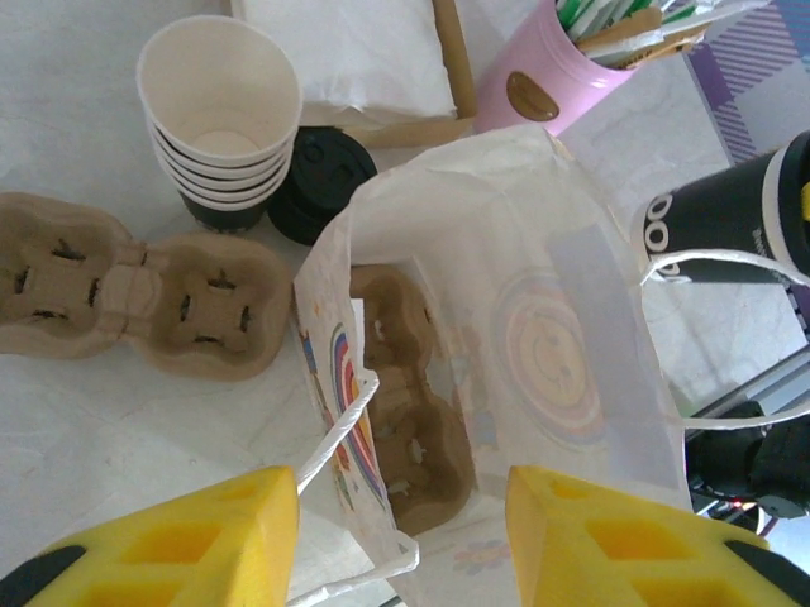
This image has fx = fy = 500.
> Imagine someone sliding the coffee at pixel 734,209 over to the brown cup carrier at pixel 418,417. Right or left, in the image?
left
> Is it true that advancing the gripper 0.4 meters would make its fingertips undershoot the bag at pixel 544,329?
nope
> If the robot picked up the brown cup carrier at pixel 418,417, would it need to carry it left or right to reach the bag at pixel 544,329?
right
> Picture-wise, does getting the bag at pixel 544,329 to the coffee at pixel 734,209 require moving it down or up?
up
> does moving the brown cup carrier at pixel 418,417 to the coffee at pixel 734,209 mean bringing it closer to the camera or farther from the camera?
closer
> On screen, relative to the coffee at pixel 734,209, is the brown cup carrier at pixel 418,417 up or down?
down
